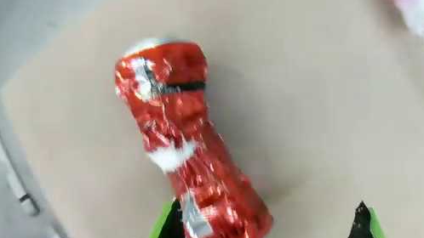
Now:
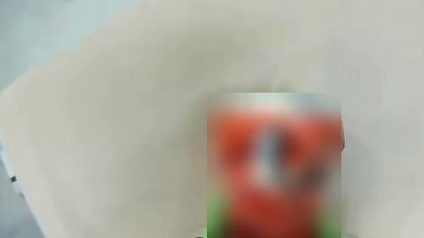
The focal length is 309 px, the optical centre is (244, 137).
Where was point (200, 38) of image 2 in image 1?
[139, 18]
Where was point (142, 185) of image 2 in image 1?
[110, 129]
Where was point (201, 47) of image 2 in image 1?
[140, 23]
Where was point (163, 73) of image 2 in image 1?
[117, 45]
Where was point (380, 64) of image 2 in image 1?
[268, 12]
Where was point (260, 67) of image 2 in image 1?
[180, 30]
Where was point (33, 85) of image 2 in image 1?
[31, 70]
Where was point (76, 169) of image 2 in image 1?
[63, 126]
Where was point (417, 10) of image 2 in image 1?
out of view
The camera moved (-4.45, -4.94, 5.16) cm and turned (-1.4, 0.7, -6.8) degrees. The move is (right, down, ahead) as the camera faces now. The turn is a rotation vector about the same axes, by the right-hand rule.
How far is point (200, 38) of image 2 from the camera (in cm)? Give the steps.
Match in image 1: (139, 18)
Lens distortion: too large to triangulate
Depth by eye ≈ 14.4 cm
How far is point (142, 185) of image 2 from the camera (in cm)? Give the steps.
Match in image 1: (110, 129)
Lens distortion: too large to triangulate
Depth by eye ≈ 16.1 cm
